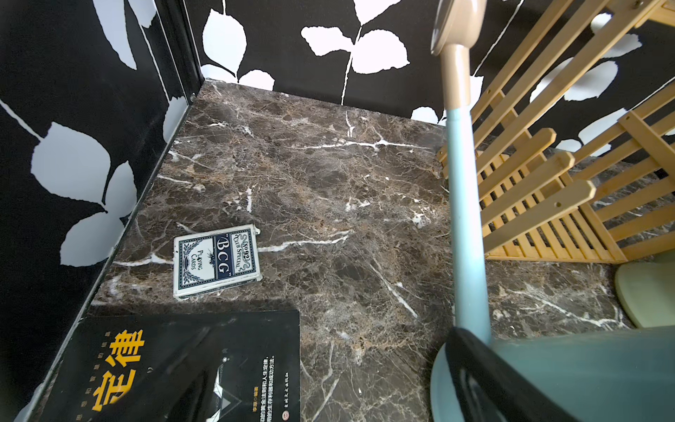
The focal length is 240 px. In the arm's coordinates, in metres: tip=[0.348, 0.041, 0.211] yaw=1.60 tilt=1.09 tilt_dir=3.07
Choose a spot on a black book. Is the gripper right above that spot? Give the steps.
Black book: pixel (120, 350)
Going straight down, the gripper lands at: (298, 365)
Offset right in the image ≈ -0.163 m
Offset up in the image ≈ 0.009 m
Image right, in the arm's axes = (cos(yaw), sin(yaw)) = (cos(1.60), sin(1.60)) = (-0.029, 1.000)
Image up, in the arm's axes = (-sin(yaw), cos(yaw)) = (-1.000, -0.029)
Move = offset right · image right + offset up · image up = -0.163 · (-0.029, 1.000) + 0.009 · (-1.000, -0.029) = (-0.004, -0.163) m
New position = tip + move = (0.348, 0.041) + (-0.004, -0.163) = (0.344, -0.122) m
Length of the move = √((-0.004)² + (-0.163)²) = 0.163 m
Lined up (within 0.02 m)? 0.163 ≥ 0.02, so no
